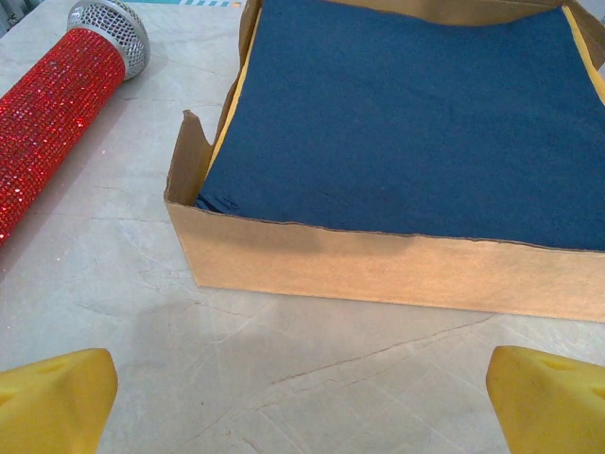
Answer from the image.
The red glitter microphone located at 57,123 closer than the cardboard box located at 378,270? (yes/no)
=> No.
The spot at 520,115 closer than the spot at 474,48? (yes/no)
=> Yes.
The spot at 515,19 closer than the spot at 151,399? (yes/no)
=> No.
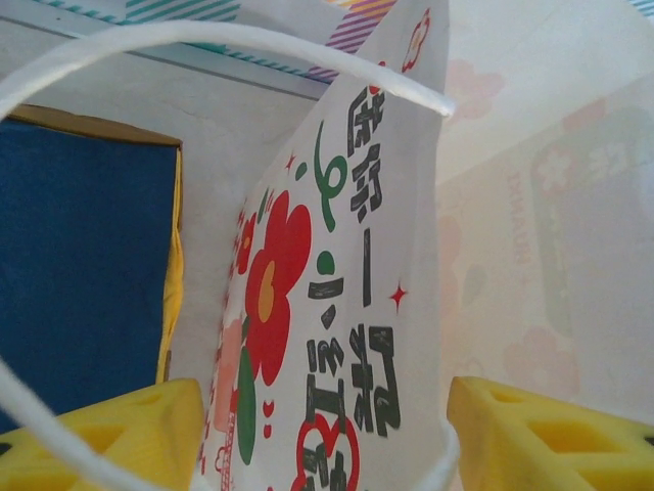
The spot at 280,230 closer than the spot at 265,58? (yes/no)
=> Yes.
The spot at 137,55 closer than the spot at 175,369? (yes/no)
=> No.
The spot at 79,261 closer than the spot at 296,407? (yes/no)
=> No.
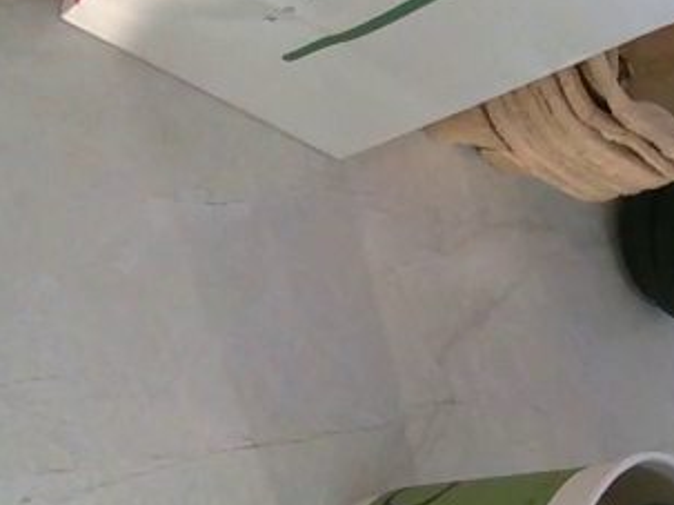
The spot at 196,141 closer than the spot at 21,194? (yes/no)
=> No.
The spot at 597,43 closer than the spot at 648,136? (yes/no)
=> Yes.
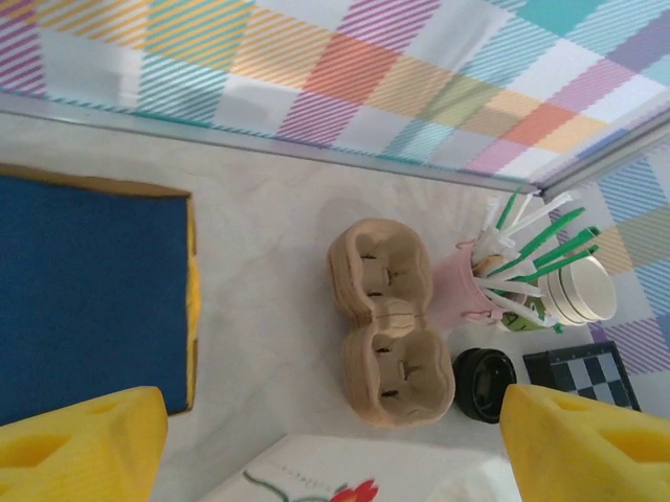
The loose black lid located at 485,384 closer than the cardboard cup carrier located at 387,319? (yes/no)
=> No.
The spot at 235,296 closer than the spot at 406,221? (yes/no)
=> Yes.
